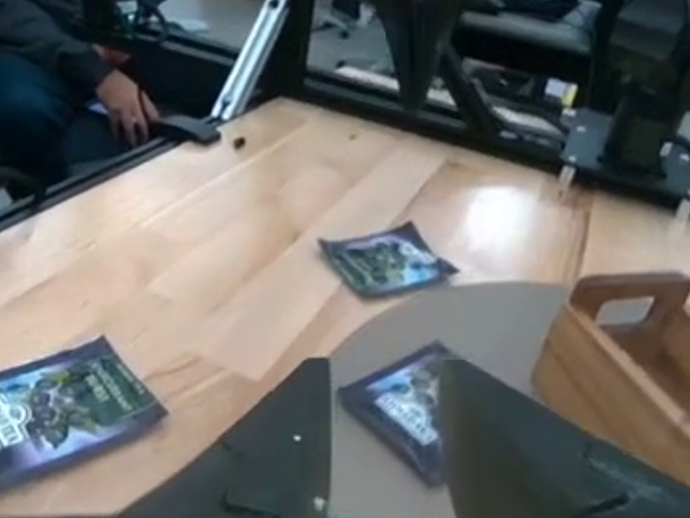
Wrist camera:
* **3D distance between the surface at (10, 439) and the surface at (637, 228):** 49.2 centimeters
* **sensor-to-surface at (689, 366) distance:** 33.1 centimeters
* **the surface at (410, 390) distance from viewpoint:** 31.0 centimeters
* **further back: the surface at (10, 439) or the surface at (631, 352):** the surface at (631, 352)
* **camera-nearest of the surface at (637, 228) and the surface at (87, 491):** the surface at (87, 491)
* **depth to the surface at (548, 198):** 56.9 centimeters
